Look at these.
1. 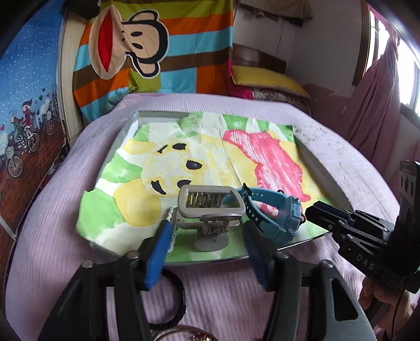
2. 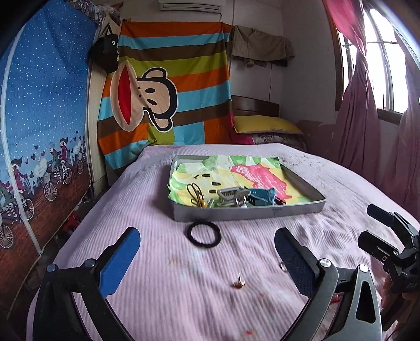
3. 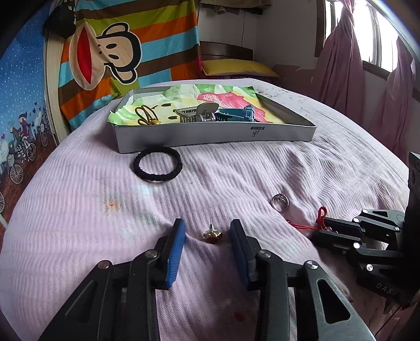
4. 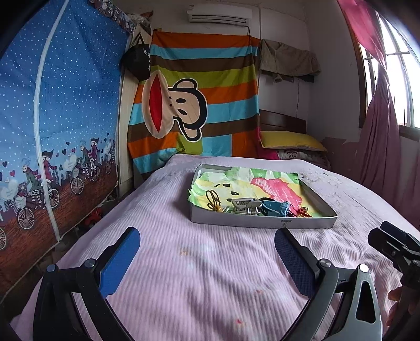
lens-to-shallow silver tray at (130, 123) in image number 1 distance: 0.227 meters
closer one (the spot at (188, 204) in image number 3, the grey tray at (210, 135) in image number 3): the spot at (188, 204) in image number 3
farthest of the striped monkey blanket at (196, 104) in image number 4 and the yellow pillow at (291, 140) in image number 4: the striped monkey blanket
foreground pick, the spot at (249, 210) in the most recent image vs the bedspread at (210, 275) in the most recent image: the bedspread at (210, 275) in the most recent image
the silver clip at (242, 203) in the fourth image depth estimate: 0.319 meters
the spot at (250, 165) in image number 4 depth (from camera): 0.587 meters
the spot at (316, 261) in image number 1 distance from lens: 0.147 meters
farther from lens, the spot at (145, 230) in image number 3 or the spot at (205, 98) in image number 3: the spot at (205, 98) in image number 3
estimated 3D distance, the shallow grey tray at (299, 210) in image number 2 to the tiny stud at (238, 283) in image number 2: 0.208 meters
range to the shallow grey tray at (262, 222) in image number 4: 0.278 meters
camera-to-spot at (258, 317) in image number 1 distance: 0.104 meters
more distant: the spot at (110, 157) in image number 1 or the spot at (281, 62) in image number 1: the spot at (281, 62) in image number 1
